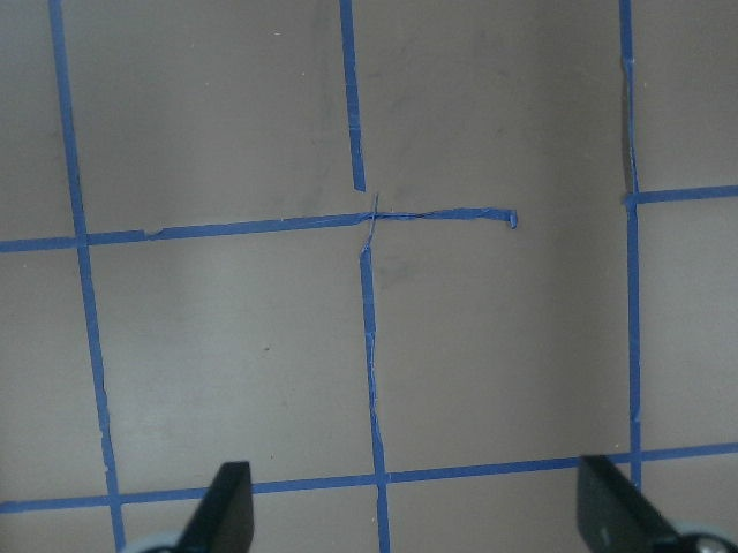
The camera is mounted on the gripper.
Identify the one closer to the camera: the point at (x=302, y=213) or the point at (x=625, y=509). Answer in JSON.
=> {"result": "point at (x=625, y=509)"}
What depth does the camera see the point at (x=494, y=354) at, in meters? Answer in JSON.
=> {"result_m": 0.489}
Camera distance of the point at (x=676, y=247), in meters? Answer in JSON.
=> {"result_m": 0.481}
If you stretched a string from the point at (x=210, y=122) straight to the point at (x=334, y=214), how long would it be, in meters? Answer in JSON.
=> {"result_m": 0.132}
I need the actual distance from the point at (x=625, y=509) to the point at (x=302, y=213), not the on-screen one. (Unit: meters) Answer in JSON.
=> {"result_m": 0.387}
Work out how far the point at (x=334, y=214) is from the camera's viewpoint. (Unit: meters) Answer in JSON.
=> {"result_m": 0.471}
I need to know if the point at (x=210, y=122) is closer than 0.2 meters to the camera. Answer in JSON.
=> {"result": false}
What's the distance from my viewpoint to the point at (x=295, y=479), in meters? Answer in JSON.
=> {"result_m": 0.499}
